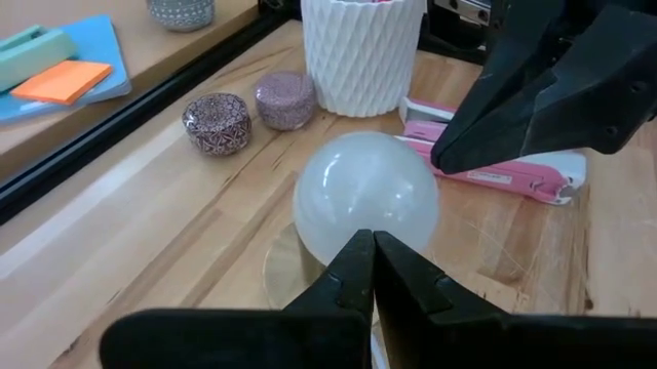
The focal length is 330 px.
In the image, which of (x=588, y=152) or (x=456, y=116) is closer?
(x=456, y=116)

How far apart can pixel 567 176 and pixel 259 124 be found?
0.29m

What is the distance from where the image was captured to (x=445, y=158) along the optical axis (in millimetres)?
129

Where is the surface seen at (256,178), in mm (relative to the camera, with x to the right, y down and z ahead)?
(-71, -8, 313)

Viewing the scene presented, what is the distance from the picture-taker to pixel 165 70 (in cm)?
44.6

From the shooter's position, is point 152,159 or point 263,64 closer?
point 152,159

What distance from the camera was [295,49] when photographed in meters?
0.47

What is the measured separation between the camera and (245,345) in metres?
0.04

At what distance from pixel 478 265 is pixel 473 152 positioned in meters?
0.16

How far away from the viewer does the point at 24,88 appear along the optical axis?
377 mm

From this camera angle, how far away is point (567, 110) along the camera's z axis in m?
0.12

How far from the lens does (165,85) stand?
388 millimetres

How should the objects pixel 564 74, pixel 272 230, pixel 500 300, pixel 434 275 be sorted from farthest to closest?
pixel 272 230
pixel 500 300
pixel 564 74
pixel 434 275

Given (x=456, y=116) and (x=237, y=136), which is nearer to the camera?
(x=456, y=116)

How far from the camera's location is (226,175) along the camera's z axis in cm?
31.5

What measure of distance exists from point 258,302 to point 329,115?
218 mm

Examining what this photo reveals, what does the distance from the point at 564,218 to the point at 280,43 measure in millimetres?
416

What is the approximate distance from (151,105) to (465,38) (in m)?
0.33

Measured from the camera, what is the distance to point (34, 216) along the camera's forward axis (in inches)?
11.30

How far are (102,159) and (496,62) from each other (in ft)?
1.17

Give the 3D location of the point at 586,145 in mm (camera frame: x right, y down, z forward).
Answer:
(113, -19, 145)

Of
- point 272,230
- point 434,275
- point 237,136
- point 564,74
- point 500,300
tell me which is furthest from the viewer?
point 237,136

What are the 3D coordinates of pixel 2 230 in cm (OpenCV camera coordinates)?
(-27.7, 3.6, 27.8)
